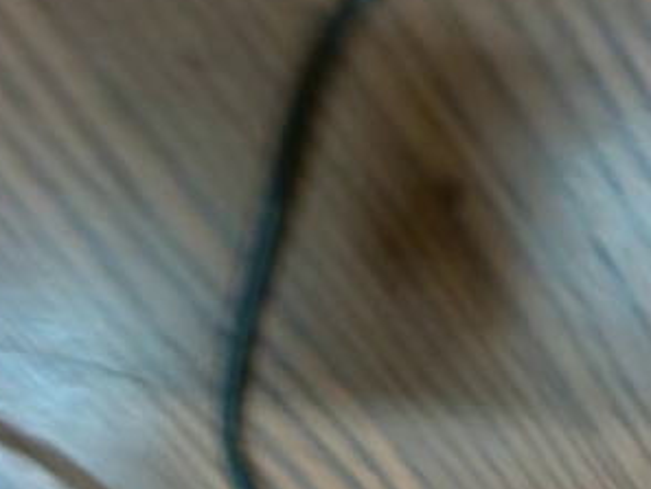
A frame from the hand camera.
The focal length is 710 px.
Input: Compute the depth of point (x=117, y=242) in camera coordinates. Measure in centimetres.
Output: Around 14.6 cm
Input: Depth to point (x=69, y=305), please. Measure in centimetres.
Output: Around 15.0 cm
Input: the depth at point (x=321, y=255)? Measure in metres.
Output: Around 0.142 m
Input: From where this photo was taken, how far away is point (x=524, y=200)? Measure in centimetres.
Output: Around 13.5 cm
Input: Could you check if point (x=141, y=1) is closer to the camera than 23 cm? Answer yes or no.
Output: Yes
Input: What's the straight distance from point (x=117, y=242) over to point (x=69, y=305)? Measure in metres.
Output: Around 0.017 m
